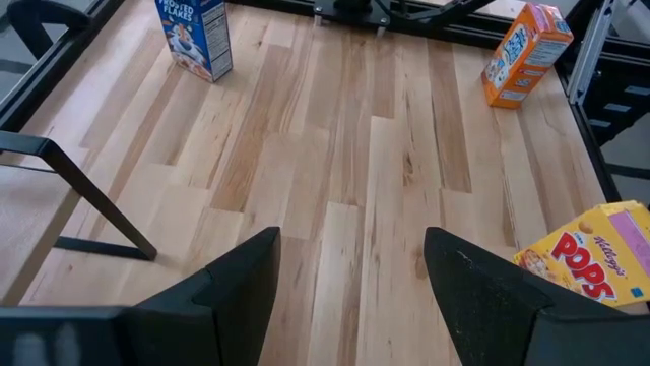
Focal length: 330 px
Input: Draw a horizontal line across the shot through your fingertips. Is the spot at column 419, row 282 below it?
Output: Yes.
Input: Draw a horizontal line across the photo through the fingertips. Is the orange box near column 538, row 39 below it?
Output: No.
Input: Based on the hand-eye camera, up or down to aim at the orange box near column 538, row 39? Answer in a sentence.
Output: It's up.
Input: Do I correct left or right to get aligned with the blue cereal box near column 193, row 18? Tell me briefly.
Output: Left for the blue cereal box near column 193, row 18.
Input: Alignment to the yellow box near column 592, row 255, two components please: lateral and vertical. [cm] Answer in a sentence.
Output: Go 21.4 cm to the right and 9.4 cm down.
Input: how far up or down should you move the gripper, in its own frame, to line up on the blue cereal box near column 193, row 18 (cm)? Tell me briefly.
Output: Approximately 10.8 cm up.
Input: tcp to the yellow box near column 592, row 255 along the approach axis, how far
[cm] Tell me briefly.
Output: The yellow box near column 592, row 255: 14.3 cm.
